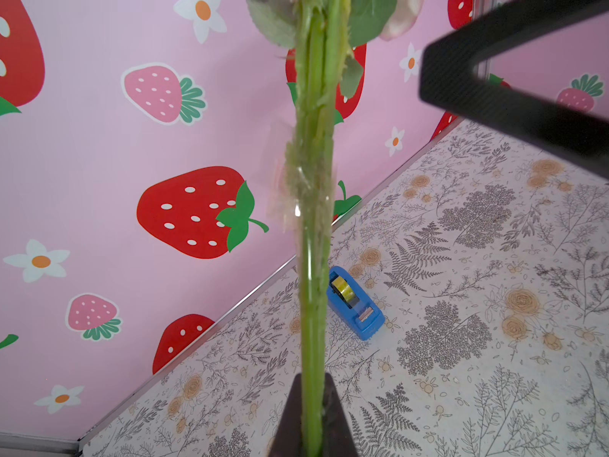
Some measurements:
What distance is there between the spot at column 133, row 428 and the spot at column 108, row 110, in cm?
50.0 centimetres
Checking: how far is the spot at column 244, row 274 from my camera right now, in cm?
51.0 centimetres
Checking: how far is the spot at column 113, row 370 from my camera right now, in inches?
17.5 inches
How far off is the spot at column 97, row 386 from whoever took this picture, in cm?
43.8 centimetres
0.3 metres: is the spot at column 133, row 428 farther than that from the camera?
yes
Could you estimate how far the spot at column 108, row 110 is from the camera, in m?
0.312 metres
